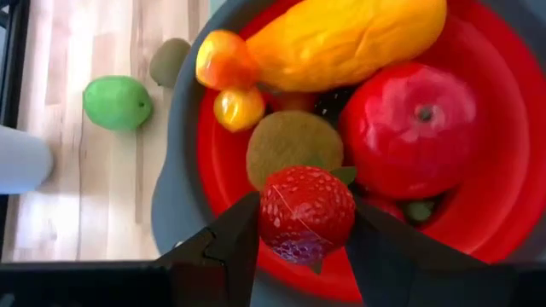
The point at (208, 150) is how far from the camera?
165 millimeters
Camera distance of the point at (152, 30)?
441 millimeters
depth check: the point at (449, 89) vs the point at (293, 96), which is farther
the point at (293, 96)
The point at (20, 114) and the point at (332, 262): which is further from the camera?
the point at (20, 114)
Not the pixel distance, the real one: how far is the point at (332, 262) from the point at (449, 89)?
106 millimeters
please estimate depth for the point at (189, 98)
156 millimeters
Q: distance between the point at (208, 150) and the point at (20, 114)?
495 millimeters
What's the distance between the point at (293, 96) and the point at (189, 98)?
63 millimeters
